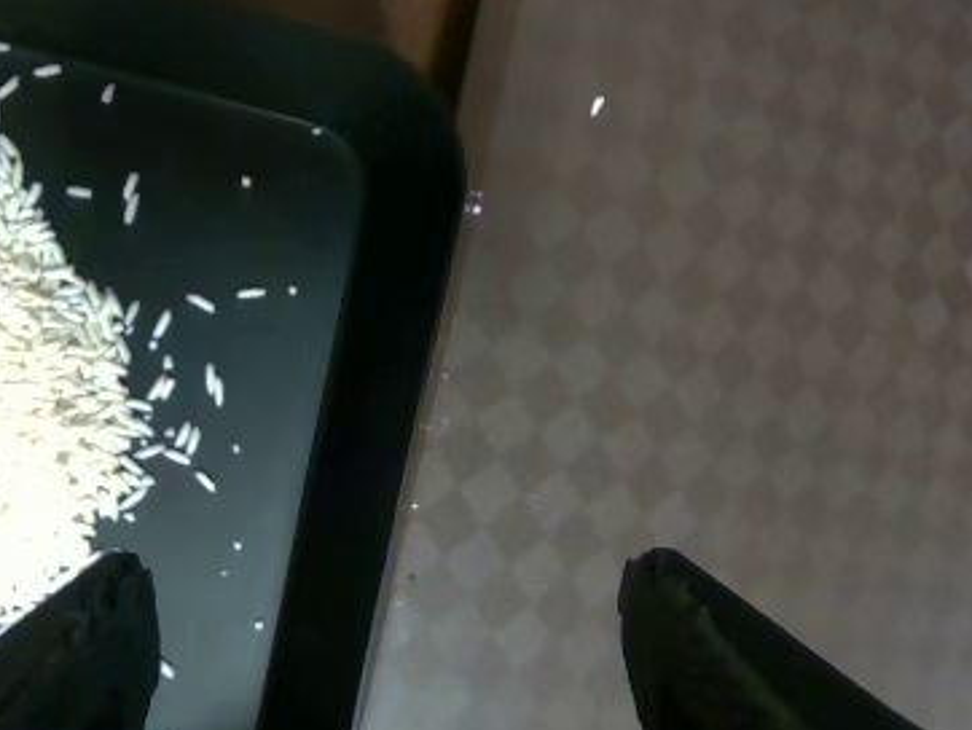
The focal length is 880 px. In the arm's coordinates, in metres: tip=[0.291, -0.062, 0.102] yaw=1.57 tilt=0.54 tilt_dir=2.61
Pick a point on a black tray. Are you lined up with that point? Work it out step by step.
Black tray: at (288, 108)
Spot straight below the gripper: (239, 433)
Error right in the image: about 0.010 m
Error up in the image: about 0.074 m
Image right, in the arm's axes = (cos(yaw), sin(yaw)) = (cos(1.57), sin(1.57)) = (0.001, 1.000)
Image up, in the arm's axes = (-sin(yaw), cos(yaw)) = (-1.000, 0.001)
Move = error right * image right + error up * image up = 0.010 * (0.001, 1.000) + 0.074 * (-1.000, 0.001) = (-0.074, 0.010) m
Goal = tip + move = (0.291, -0.062) + (-0.074, 0.010) = (0.217, -0.052) m
Distance to move = sqrt((-0.074)^2 + 0.010^2) = 0.075 m
Lined up (within 0.02 m)? 0.075 >= 0.02, so no
